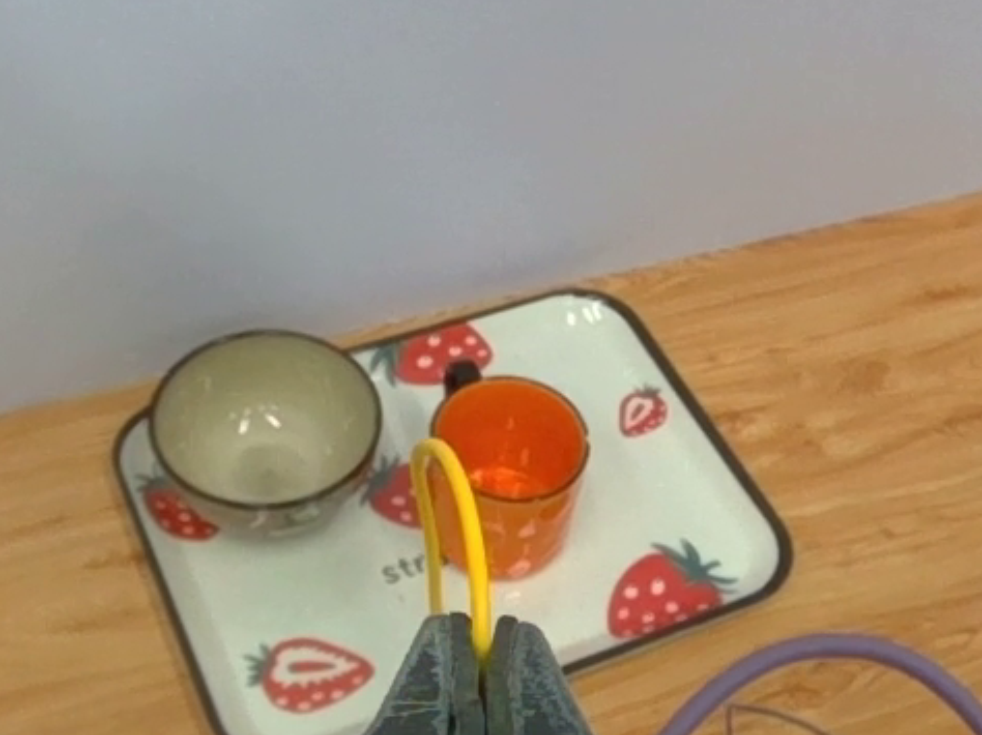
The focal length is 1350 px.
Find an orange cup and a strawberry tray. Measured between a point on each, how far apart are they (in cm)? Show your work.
Orange cup: at (506, 423), depth ≈ 76.5 cm
Strawberry tray: at (295, 609), depth ≈ 76.3 cm
Difference across the image ≈ 16.0 cm
Depth difference = 76.5 - 76.3 = 0.2 cm
Total distance = √(difference across the image² + depth difference²) = √(16.0² + 0.2²) = 16.0 cm
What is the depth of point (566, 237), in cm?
90.8
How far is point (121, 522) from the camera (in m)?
0.792
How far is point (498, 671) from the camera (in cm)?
12.6
